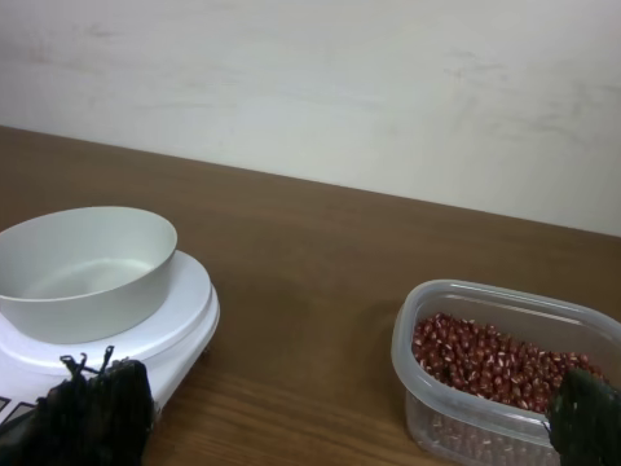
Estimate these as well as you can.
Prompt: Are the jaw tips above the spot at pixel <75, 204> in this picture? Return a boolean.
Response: false

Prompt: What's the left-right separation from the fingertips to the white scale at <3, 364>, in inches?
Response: 9.0in left

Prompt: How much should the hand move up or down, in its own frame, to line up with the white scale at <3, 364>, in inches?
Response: 4.7in down

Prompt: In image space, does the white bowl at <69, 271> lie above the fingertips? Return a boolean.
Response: true

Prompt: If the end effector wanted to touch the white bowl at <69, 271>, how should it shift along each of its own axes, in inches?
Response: 8.9in left; 3.6in down; 8.2in forward

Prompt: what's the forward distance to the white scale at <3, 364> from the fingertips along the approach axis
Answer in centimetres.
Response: 13.5cm

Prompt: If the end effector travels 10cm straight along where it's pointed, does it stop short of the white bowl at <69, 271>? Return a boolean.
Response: true

